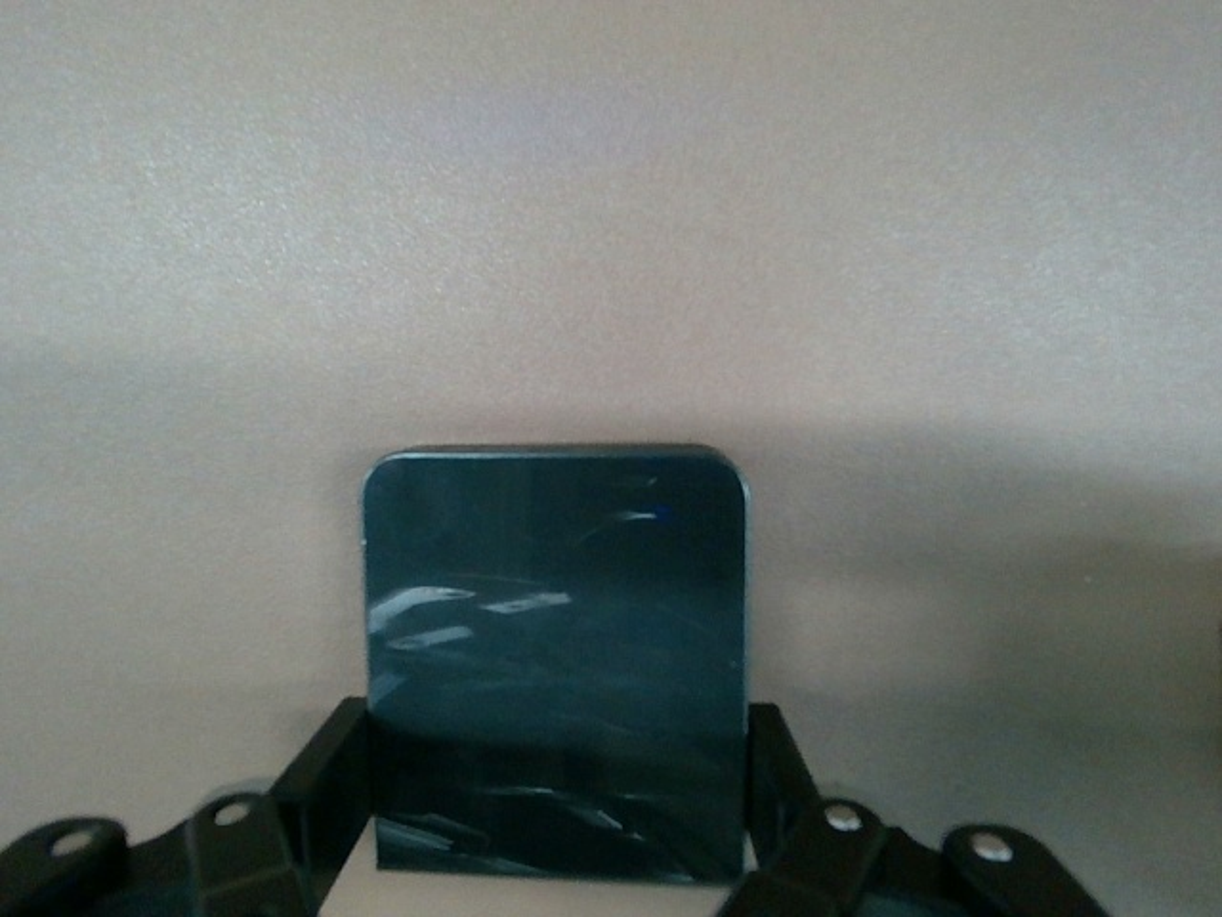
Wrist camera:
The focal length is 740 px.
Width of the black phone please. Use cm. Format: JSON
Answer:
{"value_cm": 7.2}
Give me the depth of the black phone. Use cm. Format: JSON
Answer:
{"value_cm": 13.9}
